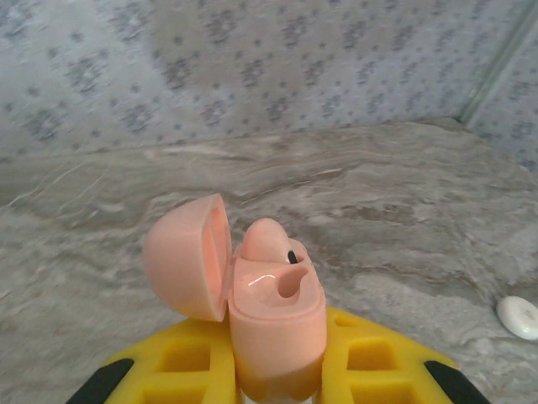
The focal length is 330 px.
How distant is the salmon-pink charging case at pixel <273, 295> from the lid at pixel <187, 246>?
Answer: 2.2 cm
How far should the jaws open to grab the tiny pale earbud at pixel <266, 241>?
Answer: 1.2 cm
